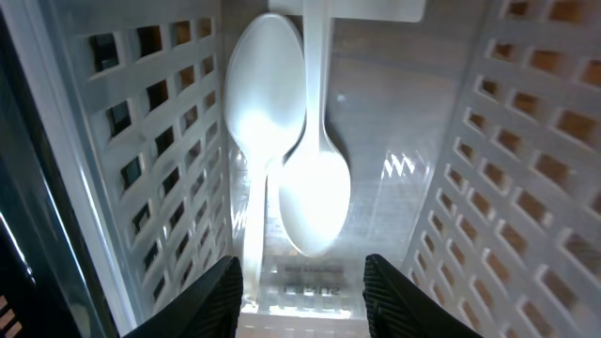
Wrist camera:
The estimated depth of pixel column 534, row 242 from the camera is 9 centimetres.
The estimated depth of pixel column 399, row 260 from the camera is 18 centimetres.
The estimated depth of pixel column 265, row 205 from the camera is 16 centimetres.
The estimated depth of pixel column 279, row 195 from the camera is 15 centimetres.
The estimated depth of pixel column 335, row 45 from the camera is 13 centimetres.
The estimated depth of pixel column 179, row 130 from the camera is 10 centimetres.
